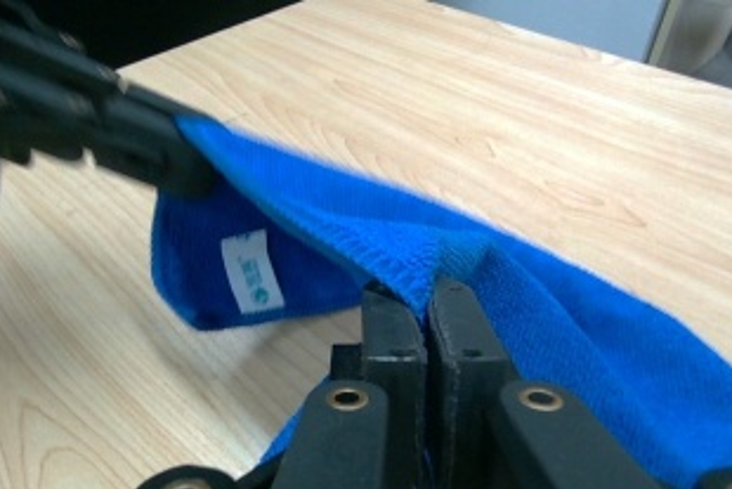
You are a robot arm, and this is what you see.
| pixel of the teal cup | Not in the image. |
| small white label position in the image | (251, 277) |
